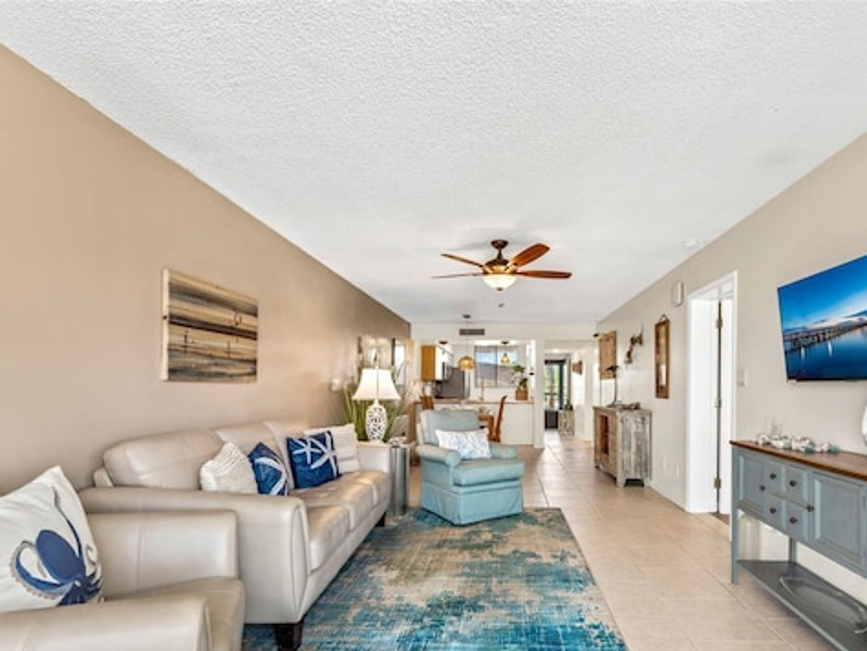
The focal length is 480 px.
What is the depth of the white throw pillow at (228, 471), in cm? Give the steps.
Opposite edges: (199, 472), (254, 473)
Physical size ≈ 28.2 cm
Apparent size = √((254 - 199)² + (473 - 472)²) = 55 px
Depth = focal length · physical size / apparent size = 480 · 28.2 / 55 = 246.1 cm
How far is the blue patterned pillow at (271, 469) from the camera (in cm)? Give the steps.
Opposite edges: (261, 442), (276, 495)
Physical size ≈ 31.0 cm
Apparent size = √((276 - 261)² + (495 - 442)²) = 55 px
Depth = focal length · physical size / apparent size = 480 · 31.0 / 55 = 270.5 cm
